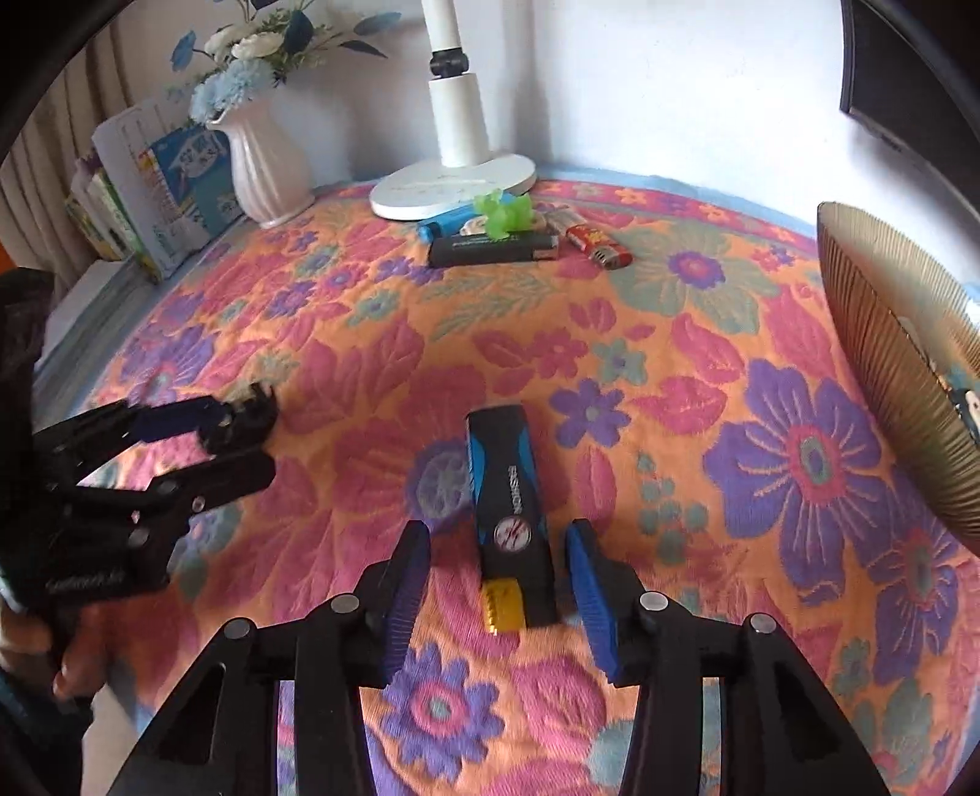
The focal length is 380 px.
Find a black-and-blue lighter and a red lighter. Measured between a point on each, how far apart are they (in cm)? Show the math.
Black-and-blue lighter: at (512, 509), depth ≈ 11.5 cm
Red lighter: at (598, 244), depth ≈ 20.3 cm
Offset across the image ≈ 14.9 cm
Depth offset = 20.3 - 11.5 = 8.8 cm
Total distance = √(offset across the image² + depth offset²) = √(14.9² + 8.8²) = 17.3 cm
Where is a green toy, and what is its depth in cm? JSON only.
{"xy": [506, 212], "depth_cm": 20.1}
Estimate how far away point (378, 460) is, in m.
0.145
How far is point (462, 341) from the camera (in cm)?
17.6
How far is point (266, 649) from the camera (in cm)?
6.0
